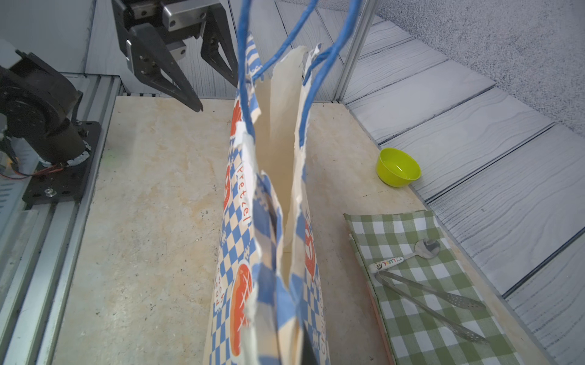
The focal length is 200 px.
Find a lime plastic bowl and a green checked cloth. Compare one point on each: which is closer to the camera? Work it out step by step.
Lime plastic bowl: pixel (395, 160), depth: about 54.5 cm
Green checked cloth: pixel (423, 342), depth: about 30.3 cm
Comparison: 30.3 < 54.5
Closer to the camera: green checked cloth
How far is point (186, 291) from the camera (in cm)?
29.4
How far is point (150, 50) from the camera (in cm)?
19.6
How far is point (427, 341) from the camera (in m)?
0.30
